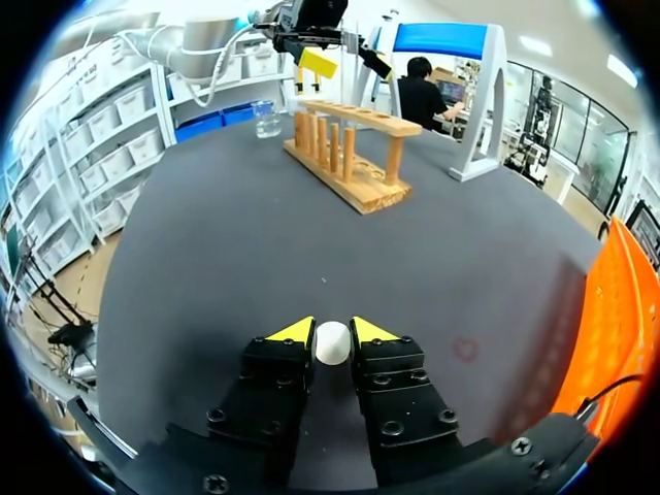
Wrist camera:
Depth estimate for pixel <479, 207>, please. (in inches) About 8.8 inches
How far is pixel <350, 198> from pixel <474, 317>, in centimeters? About 16.1 centimeters
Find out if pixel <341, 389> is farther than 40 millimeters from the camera Yes
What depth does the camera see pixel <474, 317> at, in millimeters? About 125 millimeters
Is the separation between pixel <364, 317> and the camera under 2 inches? No
